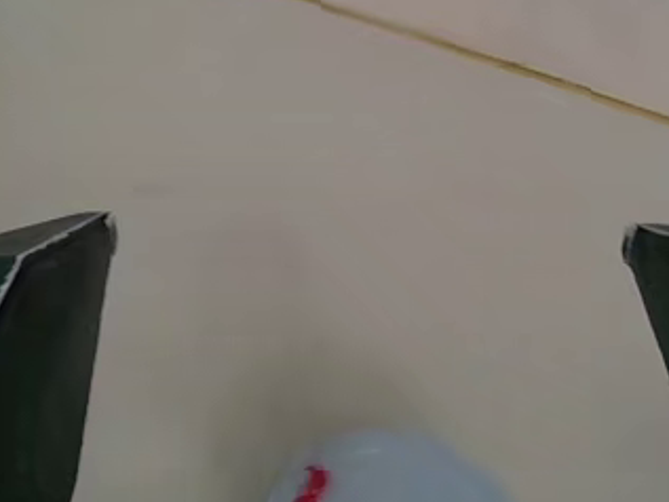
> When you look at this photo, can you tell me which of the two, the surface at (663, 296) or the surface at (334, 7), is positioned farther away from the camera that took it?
The surface at (334, 7)
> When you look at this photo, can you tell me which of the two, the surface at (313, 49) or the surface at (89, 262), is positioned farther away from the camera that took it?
The surface at (313, 49)
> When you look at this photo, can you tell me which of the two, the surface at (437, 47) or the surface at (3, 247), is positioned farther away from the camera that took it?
The surface at (437, 47)
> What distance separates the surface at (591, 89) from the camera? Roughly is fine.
23 centimeters
